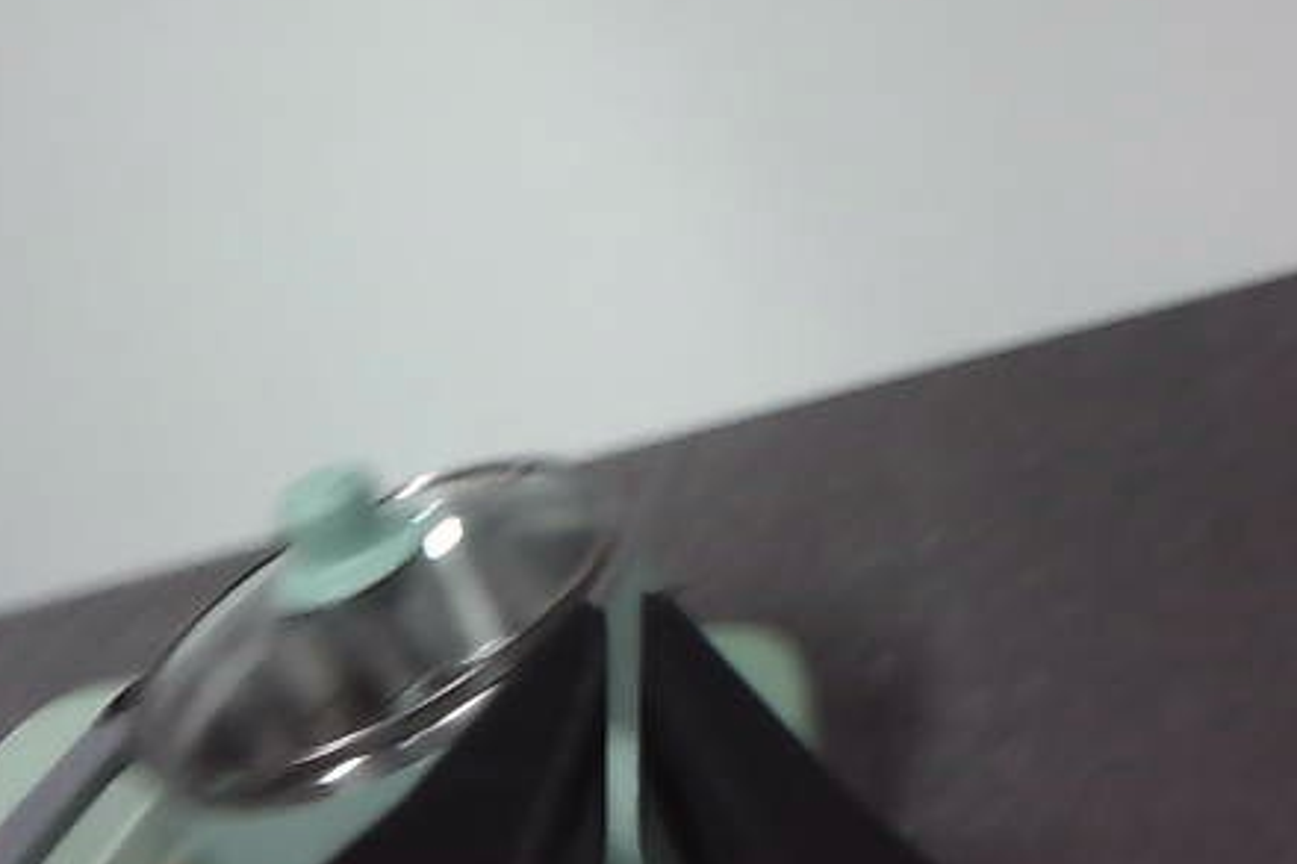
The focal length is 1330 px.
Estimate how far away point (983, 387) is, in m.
0.702
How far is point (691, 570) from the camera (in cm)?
64.2
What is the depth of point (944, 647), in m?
0.510
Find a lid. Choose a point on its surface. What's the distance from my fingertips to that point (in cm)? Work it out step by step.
Where the fingertips would meet: at (626, 645), depth ≈ 12.3 cm
Lid: at (411, 662), depth ≈ 39.6 cm
Ahead = object depth − fingertip depth = 39.6 − 12.3 = 27.3 cm
Right of the fingertips ≈ -6.2 cm
Down from the fingertips ≈ 7.1 cm
Total distance = √(ahead² + right² + down²) = √(27.3² + (-6.2)² + 7.1²) = 28.9 cm
